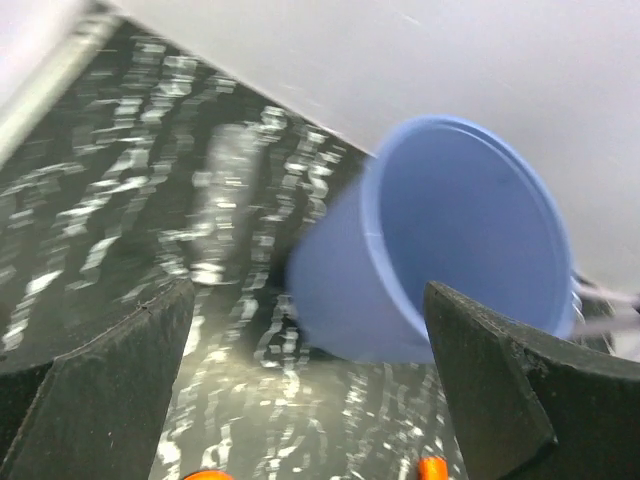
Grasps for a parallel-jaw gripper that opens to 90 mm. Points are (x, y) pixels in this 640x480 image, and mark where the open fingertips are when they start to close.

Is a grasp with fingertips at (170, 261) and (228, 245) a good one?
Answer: No

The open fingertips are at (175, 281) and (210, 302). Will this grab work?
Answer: No

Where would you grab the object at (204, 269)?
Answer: [[189, 261], [223, 282]]

